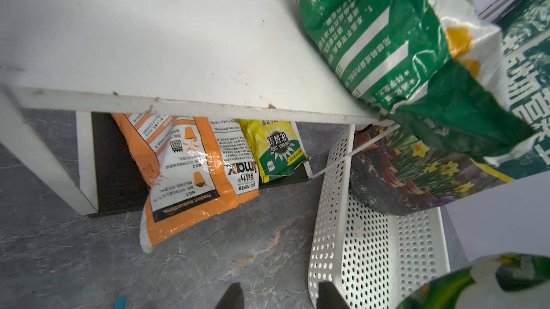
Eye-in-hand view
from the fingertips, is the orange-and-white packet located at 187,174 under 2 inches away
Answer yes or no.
no
